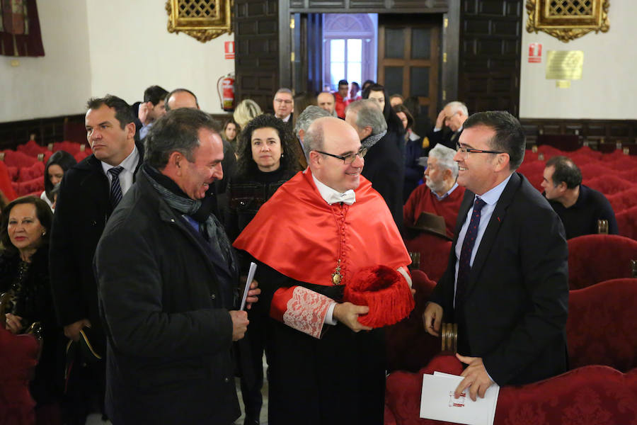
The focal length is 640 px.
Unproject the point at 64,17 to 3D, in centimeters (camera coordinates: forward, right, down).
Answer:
(1248, -498, -383)

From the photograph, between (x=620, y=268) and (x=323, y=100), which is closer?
(x=620, y=268)

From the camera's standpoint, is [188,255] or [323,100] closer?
[188,255]

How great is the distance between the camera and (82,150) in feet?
28.9

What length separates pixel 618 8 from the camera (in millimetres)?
12617

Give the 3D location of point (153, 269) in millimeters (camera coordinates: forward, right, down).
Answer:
(1886, -488, 169)

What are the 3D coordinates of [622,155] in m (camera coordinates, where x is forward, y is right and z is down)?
(8.16, 3.90, -0.73)

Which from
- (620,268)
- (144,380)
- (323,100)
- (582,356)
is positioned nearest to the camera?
(144,380)

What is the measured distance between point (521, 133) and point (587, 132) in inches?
475

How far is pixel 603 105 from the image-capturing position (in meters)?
13.1

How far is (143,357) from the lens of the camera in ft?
6.45

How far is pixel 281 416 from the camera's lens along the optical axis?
2.54 m

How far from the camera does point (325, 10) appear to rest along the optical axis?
10953 mm

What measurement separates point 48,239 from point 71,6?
10.8 metres

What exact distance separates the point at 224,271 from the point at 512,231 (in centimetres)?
98

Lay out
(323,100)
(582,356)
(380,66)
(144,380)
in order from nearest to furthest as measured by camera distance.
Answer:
(144,380), (582,356), (323,100), (380,66)

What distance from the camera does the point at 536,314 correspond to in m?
2.05

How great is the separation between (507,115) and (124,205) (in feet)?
4.46

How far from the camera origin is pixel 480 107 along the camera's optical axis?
467 inches

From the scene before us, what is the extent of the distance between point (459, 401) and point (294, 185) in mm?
1066

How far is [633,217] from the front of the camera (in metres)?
4.67

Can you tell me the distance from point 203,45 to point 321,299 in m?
11.8
